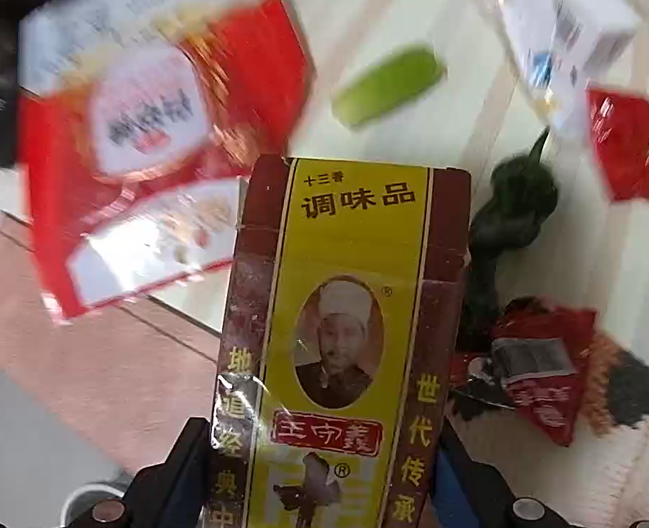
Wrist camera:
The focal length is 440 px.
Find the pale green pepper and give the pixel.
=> x=391, y=87
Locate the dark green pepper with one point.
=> x=512, y=211
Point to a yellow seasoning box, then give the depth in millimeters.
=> x=341, y=368, 99 mm
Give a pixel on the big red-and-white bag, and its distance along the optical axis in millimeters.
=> x=164, y=133, 184 mm
